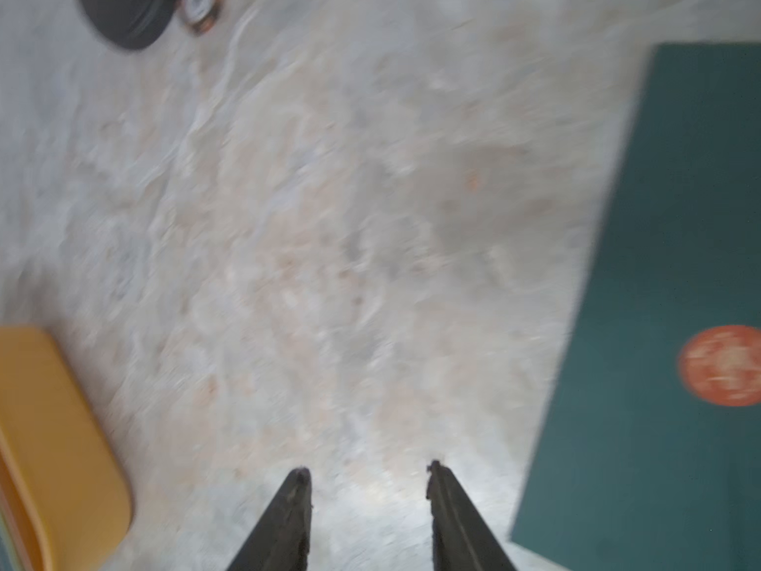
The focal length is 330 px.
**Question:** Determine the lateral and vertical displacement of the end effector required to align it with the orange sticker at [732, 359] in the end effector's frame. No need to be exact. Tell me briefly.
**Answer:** Jog 15 cm to the right and 0 cm up.

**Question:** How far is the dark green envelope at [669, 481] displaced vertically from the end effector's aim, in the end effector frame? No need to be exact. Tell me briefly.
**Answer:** Just 5 cm down.

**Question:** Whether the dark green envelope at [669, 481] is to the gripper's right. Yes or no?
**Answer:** yes

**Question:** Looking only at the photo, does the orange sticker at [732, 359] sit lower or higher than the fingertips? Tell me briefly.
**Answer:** The orange sticker at [732, 359] is higher in the photo.

